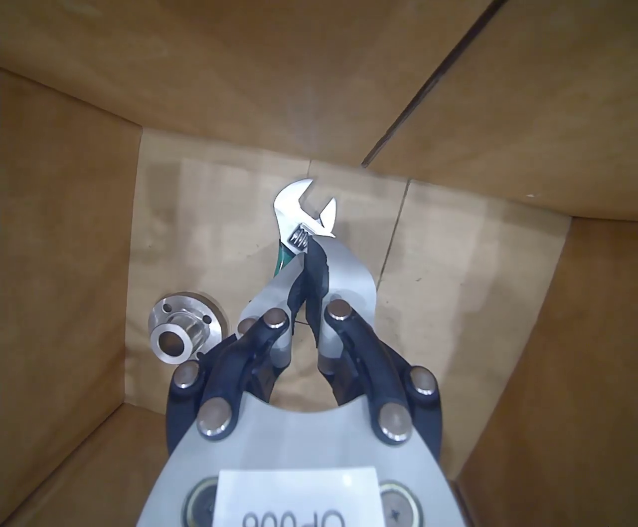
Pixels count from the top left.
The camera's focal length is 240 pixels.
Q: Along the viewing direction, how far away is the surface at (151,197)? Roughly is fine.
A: Somewhere near 16 centimeters.
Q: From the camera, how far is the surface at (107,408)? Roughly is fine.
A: I'd estimate 18 centimeters.
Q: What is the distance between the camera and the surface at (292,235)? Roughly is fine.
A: It's roughly 15 centimeters from the lens.
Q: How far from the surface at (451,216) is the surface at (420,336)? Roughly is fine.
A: Somewhere around 8 centimeters.
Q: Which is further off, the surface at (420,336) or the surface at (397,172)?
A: The surface at (420,336) is further.
